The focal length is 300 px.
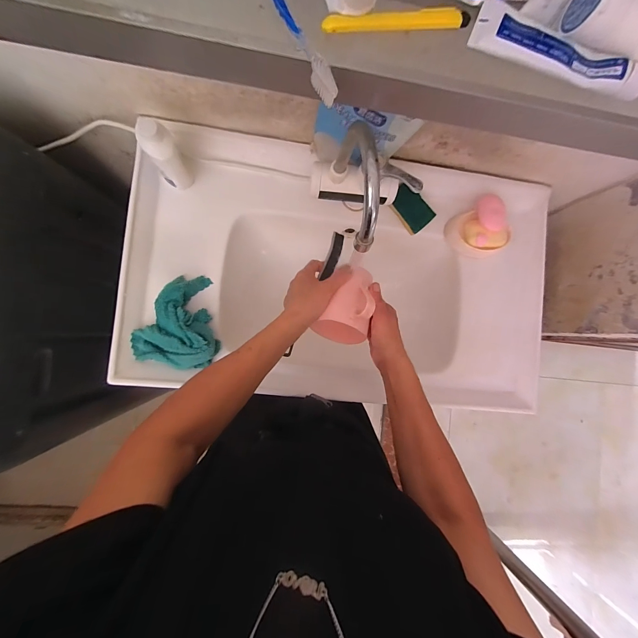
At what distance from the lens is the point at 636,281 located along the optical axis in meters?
0.529

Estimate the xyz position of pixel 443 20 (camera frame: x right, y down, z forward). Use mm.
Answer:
(113, -271, 273)

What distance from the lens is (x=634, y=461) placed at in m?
1.467

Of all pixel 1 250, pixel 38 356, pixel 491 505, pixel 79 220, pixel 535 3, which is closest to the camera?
pixel 535 3

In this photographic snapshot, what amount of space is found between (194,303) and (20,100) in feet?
1.529

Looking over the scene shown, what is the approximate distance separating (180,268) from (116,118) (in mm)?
290

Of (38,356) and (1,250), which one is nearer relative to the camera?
(1,250)

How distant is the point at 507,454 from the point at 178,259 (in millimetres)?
1606

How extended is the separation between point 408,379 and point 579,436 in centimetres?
157.8

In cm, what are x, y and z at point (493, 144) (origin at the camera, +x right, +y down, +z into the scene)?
(30.0, -30.0, 51.6)

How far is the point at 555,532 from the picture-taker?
151.5cm

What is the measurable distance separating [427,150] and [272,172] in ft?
0.962

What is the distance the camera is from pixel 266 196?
0.610m

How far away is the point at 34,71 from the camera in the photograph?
48.7 cm

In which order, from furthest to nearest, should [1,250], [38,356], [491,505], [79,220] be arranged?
1. [491,505]
2. [79,220]
3. [38,356]
4. [1,250]

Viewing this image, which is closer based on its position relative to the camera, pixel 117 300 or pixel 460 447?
pixel 117 300

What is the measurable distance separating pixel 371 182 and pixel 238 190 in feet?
1.111

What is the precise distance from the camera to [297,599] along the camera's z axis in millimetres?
179

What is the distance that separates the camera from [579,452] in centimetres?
144.0

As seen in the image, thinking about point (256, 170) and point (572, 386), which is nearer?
point (256, 170)

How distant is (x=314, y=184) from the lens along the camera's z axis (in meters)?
0.521

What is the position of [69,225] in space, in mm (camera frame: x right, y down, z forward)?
(-490, -185, 592)

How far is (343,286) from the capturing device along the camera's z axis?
0.457 meters
